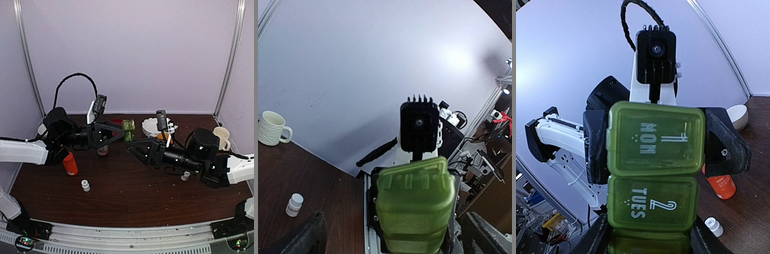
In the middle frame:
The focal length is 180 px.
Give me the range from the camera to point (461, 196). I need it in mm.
871 mm
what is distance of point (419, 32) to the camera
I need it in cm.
63.4 cm
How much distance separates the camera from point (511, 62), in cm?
56.0 cm
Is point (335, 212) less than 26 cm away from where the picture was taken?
no
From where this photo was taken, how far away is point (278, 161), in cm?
50.4 cm
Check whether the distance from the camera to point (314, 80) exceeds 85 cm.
no
